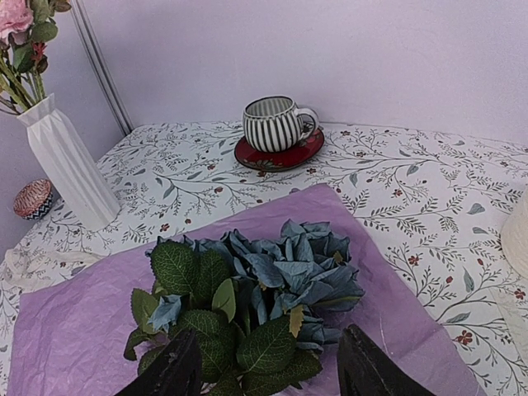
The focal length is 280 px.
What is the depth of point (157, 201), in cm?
46.0
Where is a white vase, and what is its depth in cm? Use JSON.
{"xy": [63, 156], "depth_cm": 34.5}
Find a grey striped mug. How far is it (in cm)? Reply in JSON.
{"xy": [274, 125], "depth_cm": 42.7}
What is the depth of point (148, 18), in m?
0.513
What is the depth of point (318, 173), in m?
0.427
